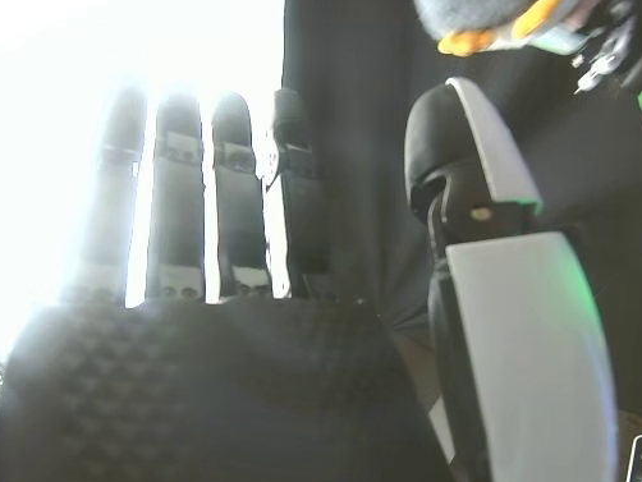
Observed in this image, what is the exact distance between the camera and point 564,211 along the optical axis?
624 mm

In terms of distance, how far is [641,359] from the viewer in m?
0.662

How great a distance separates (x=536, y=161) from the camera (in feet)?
2.017

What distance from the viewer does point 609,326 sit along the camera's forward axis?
668mm

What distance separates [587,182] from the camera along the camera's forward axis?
0.599 m
